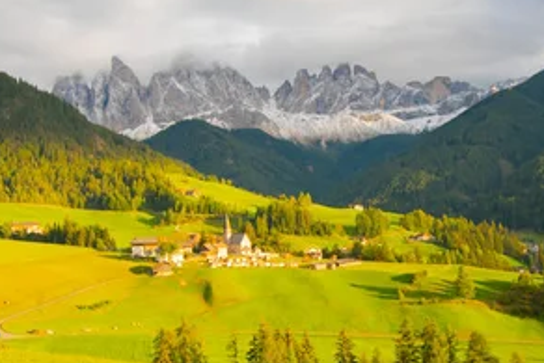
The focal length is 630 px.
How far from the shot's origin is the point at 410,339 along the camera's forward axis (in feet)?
243

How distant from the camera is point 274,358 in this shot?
68.2m

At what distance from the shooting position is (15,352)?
164 feet

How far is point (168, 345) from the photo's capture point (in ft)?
236
